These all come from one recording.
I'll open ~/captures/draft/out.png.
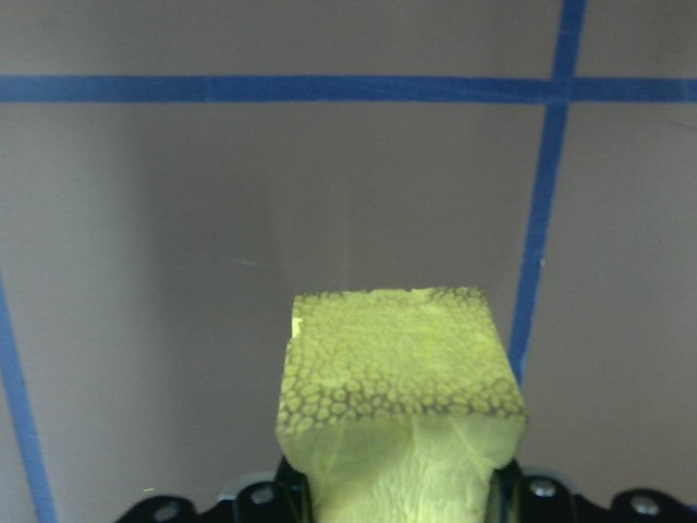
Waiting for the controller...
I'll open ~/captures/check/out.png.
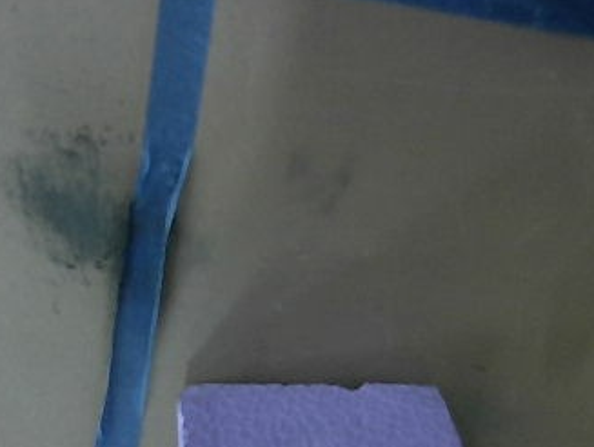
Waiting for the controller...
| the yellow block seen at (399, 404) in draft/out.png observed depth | 12.2 centimetres |
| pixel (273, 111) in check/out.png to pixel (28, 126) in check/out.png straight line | 4.8 centimetres |
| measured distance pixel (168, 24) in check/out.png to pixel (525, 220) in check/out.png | 8.4 centimetres |
